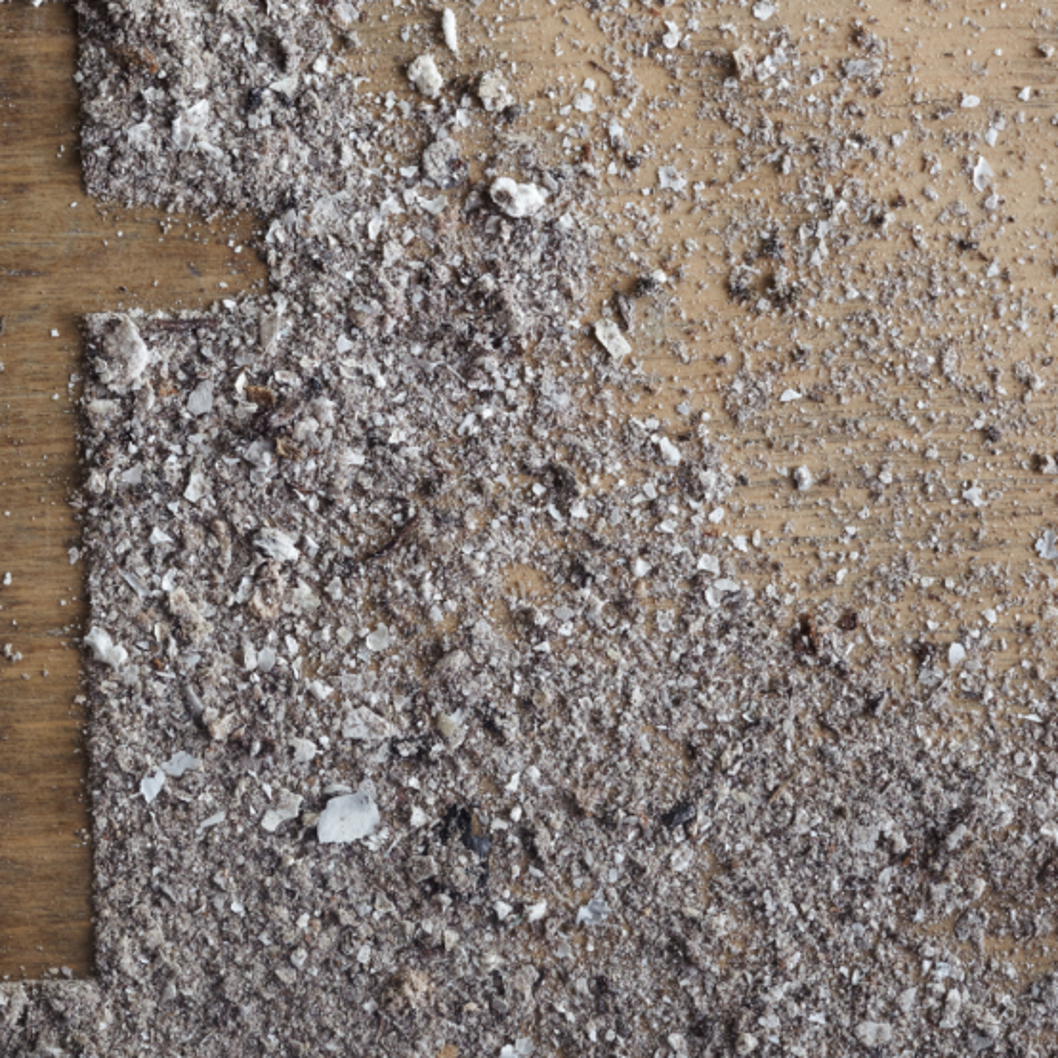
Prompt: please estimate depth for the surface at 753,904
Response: about 170mm

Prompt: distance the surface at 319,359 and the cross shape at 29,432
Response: about 31mm

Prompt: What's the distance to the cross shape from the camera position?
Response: about 172mm

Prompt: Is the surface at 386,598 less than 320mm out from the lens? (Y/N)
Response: Y

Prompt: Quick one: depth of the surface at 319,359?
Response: about 170mm

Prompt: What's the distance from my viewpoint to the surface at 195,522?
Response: about 170mm

